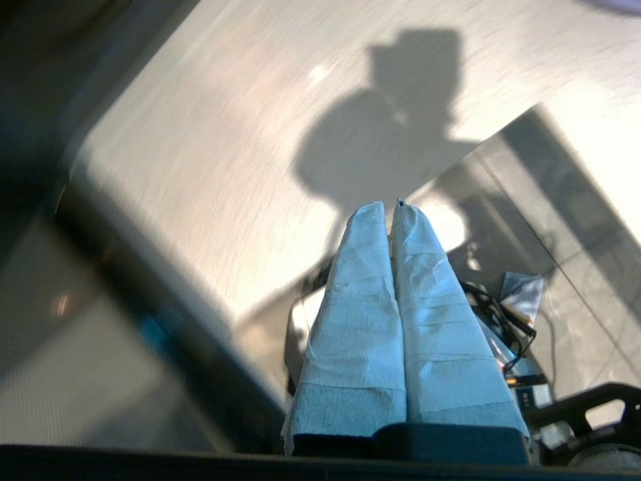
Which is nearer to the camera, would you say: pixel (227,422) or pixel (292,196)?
Pixel (292,196)
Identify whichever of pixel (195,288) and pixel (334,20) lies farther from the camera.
Pixel (195,288)
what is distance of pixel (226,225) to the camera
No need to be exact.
16 inches
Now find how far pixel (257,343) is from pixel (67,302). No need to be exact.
8 inches
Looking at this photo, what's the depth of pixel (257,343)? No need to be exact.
17 inches
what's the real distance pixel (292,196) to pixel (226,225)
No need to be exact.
3 inches
